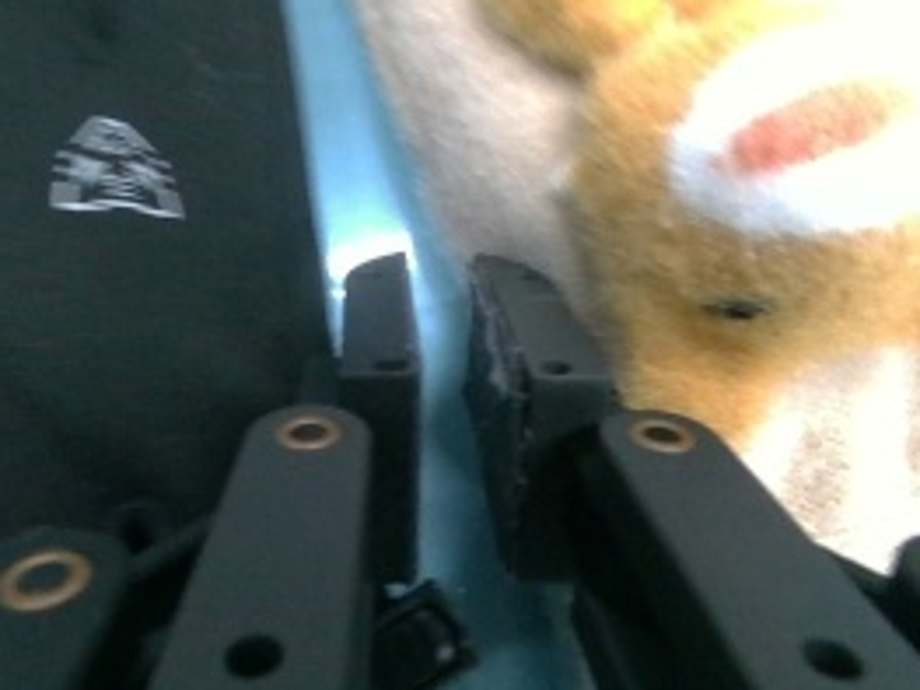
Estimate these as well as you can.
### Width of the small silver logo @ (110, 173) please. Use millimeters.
15 millimetres

